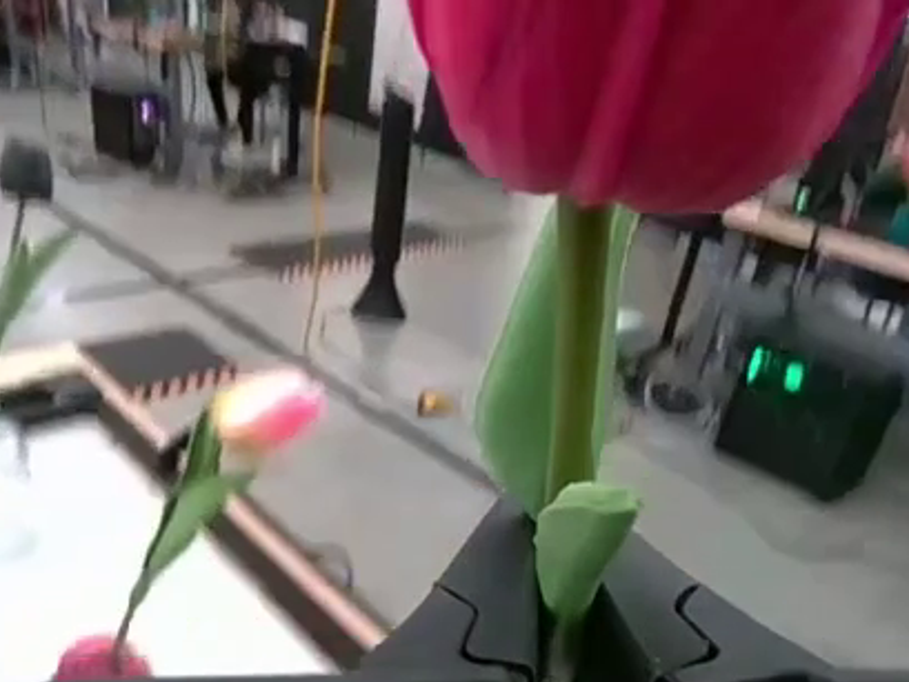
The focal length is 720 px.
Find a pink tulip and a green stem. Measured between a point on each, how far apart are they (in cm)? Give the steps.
Pink tulip: at (647, 103), depth ≈ 6.8 cm
Green stem: at (583, 223), depth ≈ 7.8 cm
Offset across the image ≈ 1.0 cm
Depth offset = 7.8 − 6.8 = 1.0 cm
Distance = √(offset across the image² + depth offset²) = √(1.0² + 1.0²) = 1.4 cm
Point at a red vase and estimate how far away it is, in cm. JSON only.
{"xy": [83, 658], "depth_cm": 37.2}
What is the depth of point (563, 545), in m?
0.08
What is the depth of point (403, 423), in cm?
265.4
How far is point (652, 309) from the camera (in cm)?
359.6
